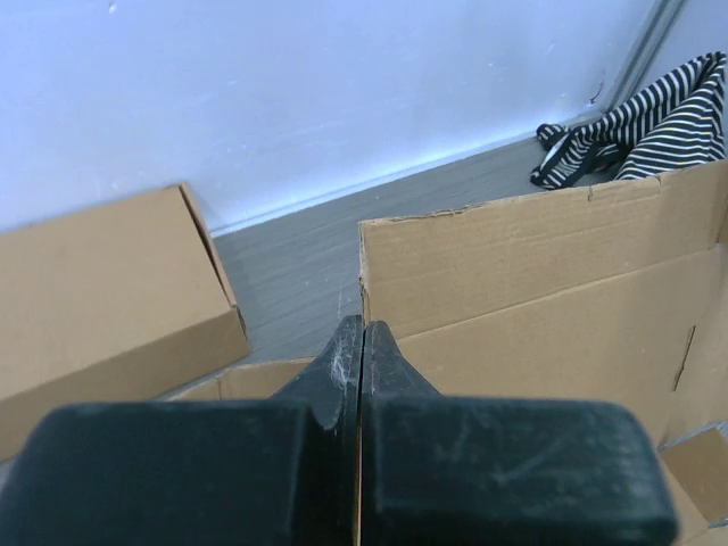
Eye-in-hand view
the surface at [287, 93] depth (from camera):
45.8 centimeters.
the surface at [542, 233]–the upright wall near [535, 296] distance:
3.4 centimeters.
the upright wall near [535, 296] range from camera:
23.1 centimeters.
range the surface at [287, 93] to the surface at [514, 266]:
33.9 centimeters.
